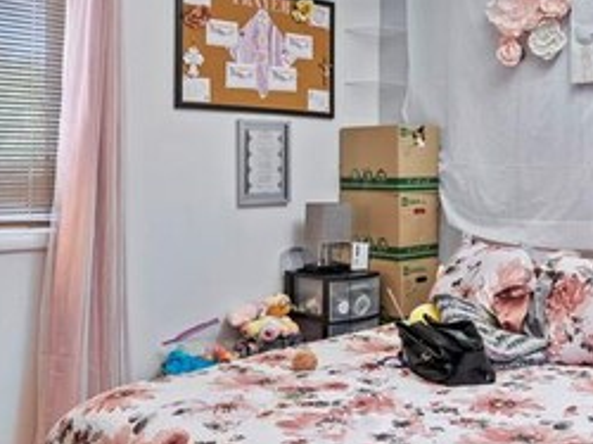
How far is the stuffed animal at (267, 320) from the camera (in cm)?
375.2
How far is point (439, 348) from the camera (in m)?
2.707
